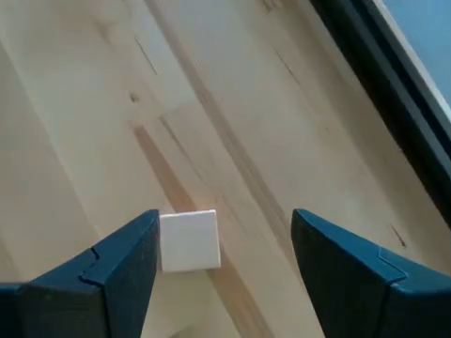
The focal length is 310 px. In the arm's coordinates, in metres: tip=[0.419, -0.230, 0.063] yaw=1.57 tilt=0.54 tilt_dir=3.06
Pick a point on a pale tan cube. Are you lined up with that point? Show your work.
Pale tan cube: pixel (190, 241)
Going straight down, the gripper lands at: (213, 222)
Offset right in the picture ~ -0.014 m
Offset up in the picture ~ -0.011 m
Picture right, in the arm's axes = (cos(yaw), sin(yaw)) = (cos(1.57), sin(1.57)) = (0.001, 1.000)
Picture up, in the arm's axes = (-sin(yaw), cos(yaw)) = (-1.000, 0.001)
Move = offset right * picture right + offset up * picture up = -0.014 * (0.001, 1.000) + (-0.011) * (-1.000, 0.001) = (0.011, -0.014) m
Goal = tip + move = (0.419, -0.230) + (0.011, -0.014) = (0.430, -0.244) m
Length of the move = sqrt(0.011**2 + (-0.014)**2) = 0.018 m
Lined up (within 0.02 m)? 0.018 < 0.02, so yes
